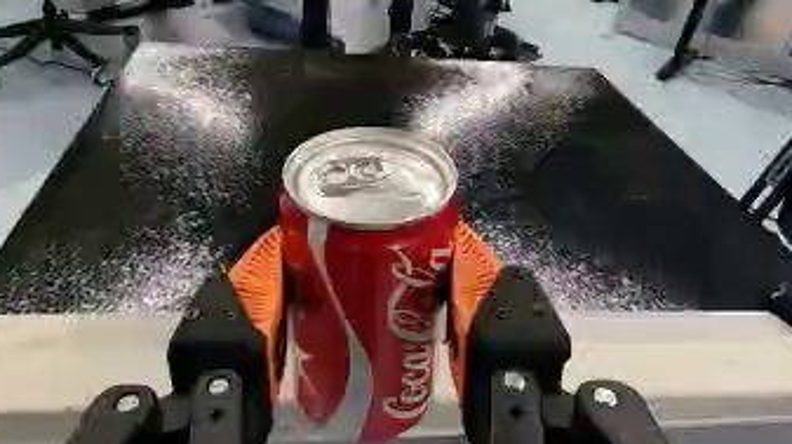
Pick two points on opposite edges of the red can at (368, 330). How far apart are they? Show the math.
True size ≈ 11.4 cm
Edges: (368, 128), (368, 440)
Size in pixels = 440 − 128 = 312 px
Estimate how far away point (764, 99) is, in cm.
278.7
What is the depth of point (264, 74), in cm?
49.0
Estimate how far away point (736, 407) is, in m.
0.26
